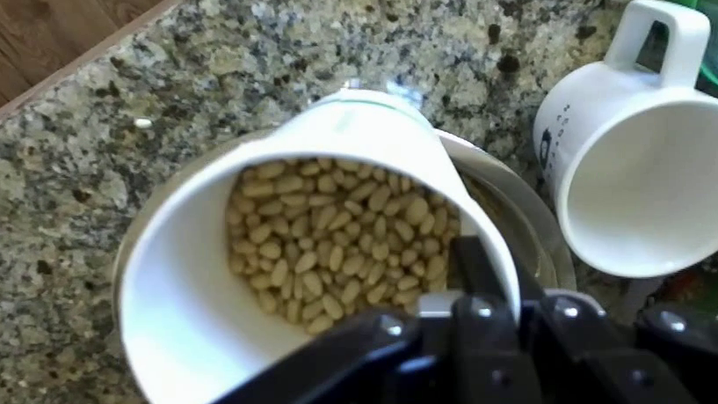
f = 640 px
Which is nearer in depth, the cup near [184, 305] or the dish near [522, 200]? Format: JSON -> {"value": "cup"}
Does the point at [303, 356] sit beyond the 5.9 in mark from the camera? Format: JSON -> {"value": false}
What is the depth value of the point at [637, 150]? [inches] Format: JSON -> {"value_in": 14.0}
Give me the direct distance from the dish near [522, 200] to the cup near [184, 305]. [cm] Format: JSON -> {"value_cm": 19.2}
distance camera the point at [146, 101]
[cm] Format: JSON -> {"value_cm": 36.1}
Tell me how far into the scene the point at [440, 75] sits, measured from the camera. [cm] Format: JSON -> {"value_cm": 36.1}
